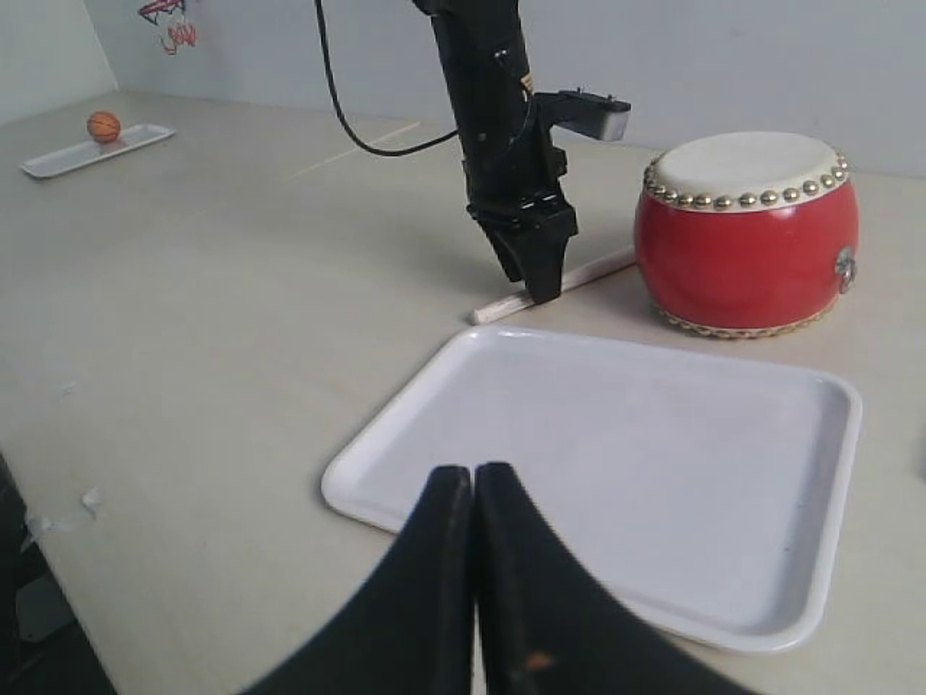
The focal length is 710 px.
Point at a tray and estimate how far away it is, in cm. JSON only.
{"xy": [689, 471], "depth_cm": 38.3}
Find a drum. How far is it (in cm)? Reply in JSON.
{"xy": [747, 217], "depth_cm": 42.7}
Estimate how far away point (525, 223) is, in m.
0.510
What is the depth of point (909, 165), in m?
0.651
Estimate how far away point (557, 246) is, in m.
0.522
